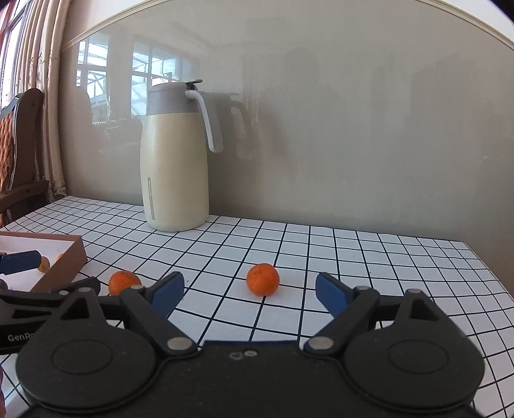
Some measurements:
So between the small orange at [263, 280] and the cream thermos jug, which one is the smaller item in reality? Answer: small orange
With the small orange at [263, 280] as the reference, is the cream thermos jug to its left or right in the image? Answer: left
Which vertical direction in the frame gets the small orange at [263, 280] over to the cream thermos jug? Answer: up
